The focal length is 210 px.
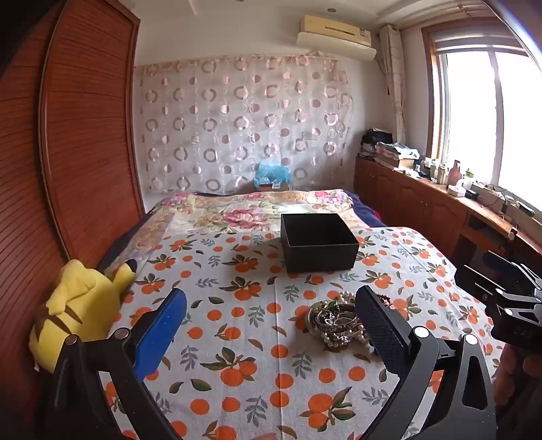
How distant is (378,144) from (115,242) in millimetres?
2202

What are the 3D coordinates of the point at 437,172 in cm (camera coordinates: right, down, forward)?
(142.3, -49.2, 130.9)

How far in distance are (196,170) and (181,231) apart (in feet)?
3.959

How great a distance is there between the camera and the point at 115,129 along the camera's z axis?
0.799 metres

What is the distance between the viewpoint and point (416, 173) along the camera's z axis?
144.9 cm

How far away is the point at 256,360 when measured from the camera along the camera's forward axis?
21.5 centimetres

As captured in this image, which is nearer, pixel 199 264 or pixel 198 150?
pixel 199 264

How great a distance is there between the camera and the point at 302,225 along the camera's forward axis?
0.446 meters

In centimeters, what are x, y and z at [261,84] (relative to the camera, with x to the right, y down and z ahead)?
(-9.0, -144.3, 169.7)

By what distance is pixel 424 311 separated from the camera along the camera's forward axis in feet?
0.845

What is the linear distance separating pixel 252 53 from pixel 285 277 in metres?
2.194

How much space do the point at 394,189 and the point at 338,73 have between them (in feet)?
4.469

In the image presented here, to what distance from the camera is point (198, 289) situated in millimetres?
319

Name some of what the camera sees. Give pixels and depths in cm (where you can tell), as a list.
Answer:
- yellow plush toy (78, 311)
- floral quilt (254, 206): 136.4 cm
- wooden wardrobe (84, 135)

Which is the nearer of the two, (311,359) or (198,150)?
(311,359)

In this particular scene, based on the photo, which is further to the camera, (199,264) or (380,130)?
(380,130)

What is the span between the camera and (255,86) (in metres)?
1.699

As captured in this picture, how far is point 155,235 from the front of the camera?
2.980ft
